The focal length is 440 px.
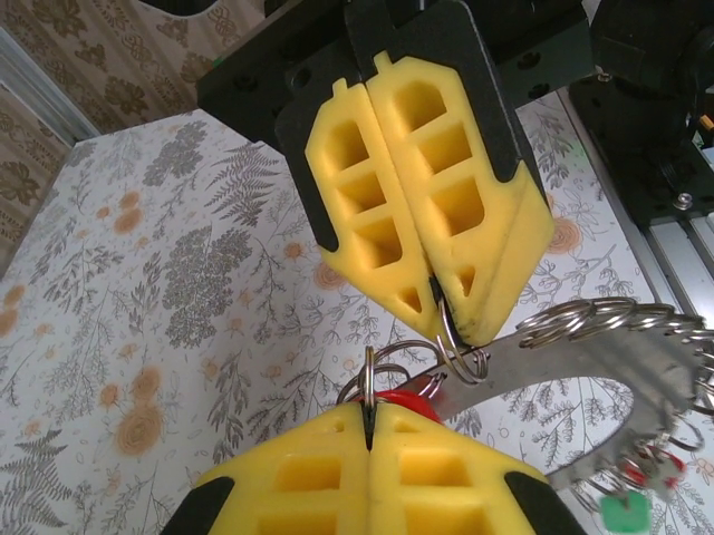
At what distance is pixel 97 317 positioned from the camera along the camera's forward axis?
1.536 feet

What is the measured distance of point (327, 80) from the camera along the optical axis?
0.343 ft

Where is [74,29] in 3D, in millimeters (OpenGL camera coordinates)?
(-411, 342, -616)

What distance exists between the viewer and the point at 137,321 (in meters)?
0.448

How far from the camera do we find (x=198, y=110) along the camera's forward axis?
2.153 ft

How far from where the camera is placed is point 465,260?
9.1 centimetres

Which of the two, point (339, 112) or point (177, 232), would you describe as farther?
point (177, 232)

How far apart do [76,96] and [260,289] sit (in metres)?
0.549

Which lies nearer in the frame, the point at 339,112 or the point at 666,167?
the point at 339,112

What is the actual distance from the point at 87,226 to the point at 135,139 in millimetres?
170

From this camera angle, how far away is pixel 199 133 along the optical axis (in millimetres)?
621

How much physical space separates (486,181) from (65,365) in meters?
0.496

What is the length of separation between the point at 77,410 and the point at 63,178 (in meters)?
0.409

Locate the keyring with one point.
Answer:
(579, 357)

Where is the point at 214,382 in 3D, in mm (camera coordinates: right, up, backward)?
(-129, -101, -383)

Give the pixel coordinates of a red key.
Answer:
(407, 398)

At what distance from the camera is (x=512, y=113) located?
3.66 inches

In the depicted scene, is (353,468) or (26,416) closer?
(353,468)

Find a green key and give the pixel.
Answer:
[625,516]

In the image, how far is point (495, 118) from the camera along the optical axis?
86 millimetres
